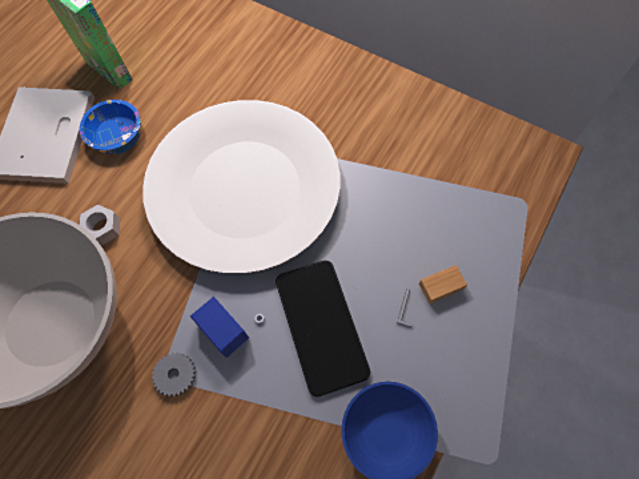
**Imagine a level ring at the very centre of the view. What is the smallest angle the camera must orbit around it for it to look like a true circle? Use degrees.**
About 23 deg.

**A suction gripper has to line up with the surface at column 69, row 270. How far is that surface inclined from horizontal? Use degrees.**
About 46 deg.

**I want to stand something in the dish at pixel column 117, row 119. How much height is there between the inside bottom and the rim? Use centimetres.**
About 2 cm.

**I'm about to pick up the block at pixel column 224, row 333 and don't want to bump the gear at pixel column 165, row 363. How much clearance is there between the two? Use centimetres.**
About 3 cm.

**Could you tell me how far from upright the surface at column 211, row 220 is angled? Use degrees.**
About 89 deg.

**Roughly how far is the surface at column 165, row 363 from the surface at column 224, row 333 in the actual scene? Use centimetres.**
About 8 cm.

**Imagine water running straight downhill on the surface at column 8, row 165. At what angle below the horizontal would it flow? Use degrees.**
About 0 deg.

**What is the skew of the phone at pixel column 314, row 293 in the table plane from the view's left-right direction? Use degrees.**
About 72 deg.

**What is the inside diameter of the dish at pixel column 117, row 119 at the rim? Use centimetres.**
About 7 cm.

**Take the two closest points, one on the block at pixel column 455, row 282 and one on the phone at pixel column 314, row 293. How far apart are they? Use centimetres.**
About 9 cm.

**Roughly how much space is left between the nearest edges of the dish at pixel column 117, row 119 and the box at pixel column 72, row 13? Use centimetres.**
About 3 cm.

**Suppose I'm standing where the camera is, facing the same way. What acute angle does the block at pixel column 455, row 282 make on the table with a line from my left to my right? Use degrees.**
About 22 deg.

